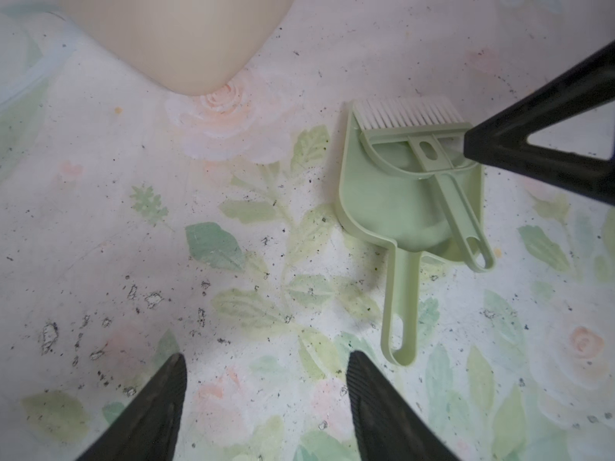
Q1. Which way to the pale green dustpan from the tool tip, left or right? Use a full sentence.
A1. To line up with the pale green dustpan, the gripper must shift right.

